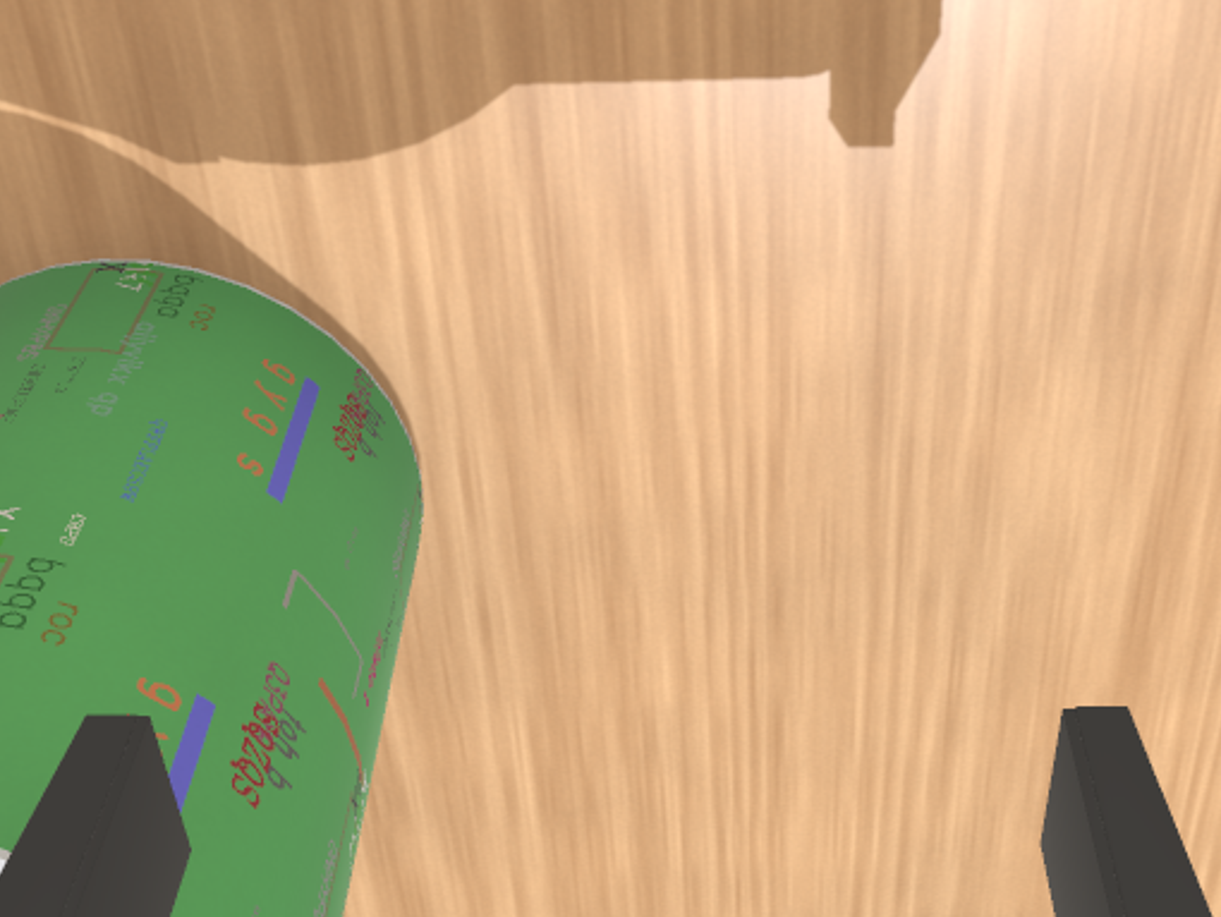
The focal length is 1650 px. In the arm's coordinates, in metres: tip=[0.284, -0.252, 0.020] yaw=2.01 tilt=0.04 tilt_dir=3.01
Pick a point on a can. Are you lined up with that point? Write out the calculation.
Can: at (22, 602)
Going straight down, the gripper lands at: (633, 230)
Gap right in the image ≈ -0.059 m
Gap up in the image ≈ -0.001 m
Image right, in the arm's axes = (cos(yaw), sin(yaw)) = (cos(2.01), sin(2.01)) = (-0.425, 0.905)
Image up, in the arm's axes = (-sin(yaw), cos(yaw)) = (-0.905, -0.425)
Move = gap right · image right + gap up · image up = -0.059 · (-0.425, 0.905) + (-0.001) · (-0.905, -0.425) = (0.026, -0.053) m
New position = tip + move = (0.284, -0.252) + (0.026, -0.053) = (0.310, -0.305) m
Distance to move = √(0.026² + (-0.053)²) = 0.059 m
Lined up (within 0.02 m)? 0.059 ≥ 0.02, so no
